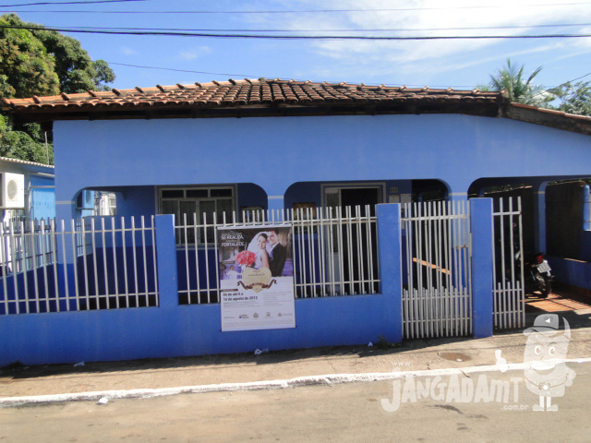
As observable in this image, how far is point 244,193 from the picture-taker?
29.5 ft

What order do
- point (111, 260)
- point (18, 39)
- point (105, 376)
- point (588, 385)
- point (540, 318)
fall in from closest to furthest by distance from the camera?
point (588, 385)
point (105, 376)
point (540, 318)
point (111, 260)
point (18, 39)

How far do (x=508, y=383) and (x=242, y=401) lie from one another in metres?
2.82

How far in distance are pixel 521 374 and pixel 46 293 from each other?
5894 mm

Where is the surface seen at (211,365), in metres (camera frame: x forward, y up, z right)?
(5.29, -1.83, -1.06)

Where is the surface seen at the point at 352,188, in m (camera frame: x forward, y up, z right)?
(9.04, 0.71, 1.23)

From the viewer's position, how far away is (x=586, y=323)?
6410mm

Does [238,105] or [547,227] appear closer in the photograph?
[238,105]

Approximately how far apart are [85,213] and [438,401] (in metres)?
10.1

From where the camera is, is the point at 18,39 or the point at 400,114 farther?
the point at 18,39

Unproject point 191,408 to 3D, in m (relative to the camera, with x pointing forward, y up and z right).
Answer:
(4.16, -1.87, -1.04)

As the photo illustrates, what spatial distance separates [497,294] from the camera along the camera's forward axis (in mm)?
6199

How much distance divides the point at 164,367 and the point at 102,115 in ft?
13.8

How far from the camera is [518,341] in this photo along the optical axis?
225 inches

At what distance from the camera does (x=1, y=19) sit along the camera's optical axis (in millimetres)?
16969

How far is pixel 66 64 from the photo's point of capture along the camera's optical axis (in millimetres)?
22234

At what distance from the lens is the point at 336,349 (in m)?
5.66

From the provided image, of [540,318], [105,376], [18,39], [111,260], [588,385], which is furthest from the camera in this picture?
[18,39]

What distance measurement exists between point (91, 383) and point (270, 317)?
2.26 metres

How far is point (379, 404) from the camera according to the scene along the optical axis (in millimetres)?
4062

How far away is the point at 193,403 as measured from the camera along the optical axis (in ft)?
14.0

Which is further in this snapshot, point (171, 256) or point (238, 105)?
point (238, 105)

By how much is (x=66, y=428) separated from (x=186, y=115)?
4763mm
